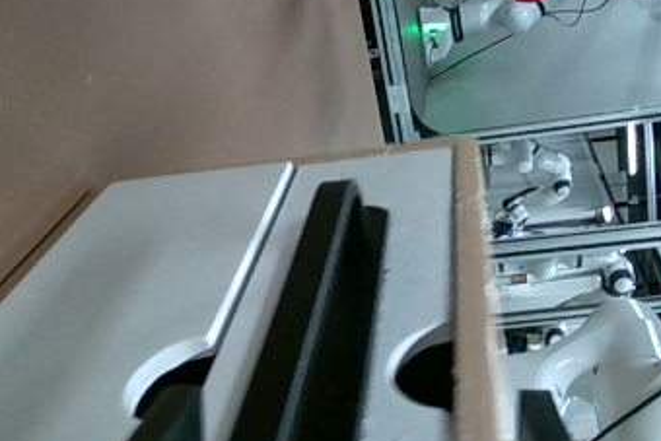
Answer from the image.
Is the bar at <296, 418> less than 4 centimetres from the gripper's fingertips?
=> Yes.
